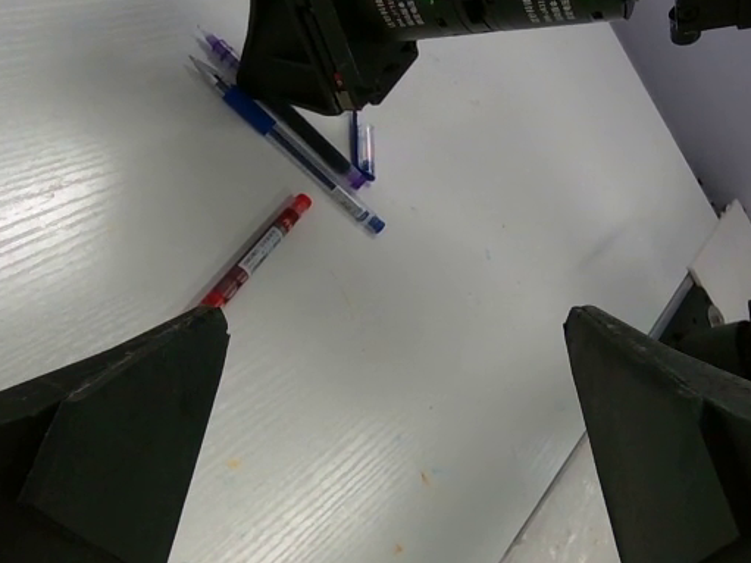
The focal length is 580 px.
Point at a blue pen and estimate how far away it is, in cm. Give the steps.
Position in the image: (247, 109)
Endpoints: (191, 57), (381, 230)
Apparent size = sqrt((381 - 191)**2 + (230 - 57)**2) = 257 px
True size ~ 13.7 cm
Distance = focal length * true size / apparent size = 580 * 13.7 / 257 = 30.9 cm
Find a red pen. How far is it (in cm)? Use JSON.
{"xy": [271, 238], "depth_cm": 29.0}
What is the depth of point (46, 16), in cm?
26.2
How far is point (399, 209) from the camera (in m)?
0.357
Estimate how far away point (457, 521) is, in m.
0.313
